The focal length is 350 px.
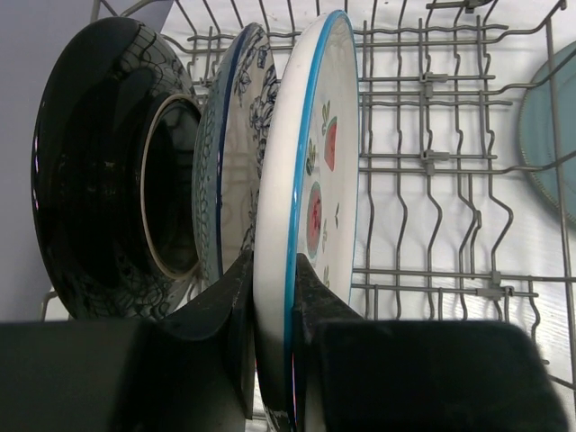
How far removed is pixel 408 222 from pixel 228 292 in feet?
0.91

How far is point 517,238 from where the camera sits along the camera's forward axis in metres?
0.33

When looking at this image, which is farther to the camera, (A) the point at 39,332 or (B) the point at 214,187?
(B) the point at 214,187

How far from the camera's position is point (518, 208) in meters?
0.33

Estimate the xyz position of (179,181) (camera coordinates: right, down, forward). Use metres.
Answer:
(-0.077, -0.028, 0.244)

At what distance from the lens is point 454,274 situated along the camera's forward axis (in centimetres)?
32.4

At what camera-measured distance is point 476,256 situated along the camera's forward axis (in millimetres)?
329

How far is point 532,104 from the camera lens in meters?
0.34

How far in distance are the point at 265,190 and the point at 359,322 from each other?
69 millimetres

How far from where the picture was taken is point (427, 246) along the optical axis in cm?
33.6

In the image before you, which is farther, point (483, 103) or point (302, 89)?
point (483, 103)

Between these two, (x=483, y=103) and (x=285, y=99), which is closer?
(x=285, y=99)

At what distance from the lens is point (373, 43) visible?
37.7 cm

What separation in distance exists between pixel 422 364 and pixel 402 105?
14.64 inches

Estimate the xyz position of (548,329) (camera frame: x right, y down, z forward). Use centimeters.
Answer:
(23.1, 9.8, 31.2)

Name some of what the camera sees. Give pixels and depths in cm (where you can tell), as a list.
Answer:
- blue-and-white floral plate (229, 154)
- black-rimmed plate (98, 162): 17.8 cm

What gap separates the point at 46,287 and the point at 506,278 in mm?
468

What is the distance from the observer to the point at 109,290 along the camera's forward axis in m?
0.19
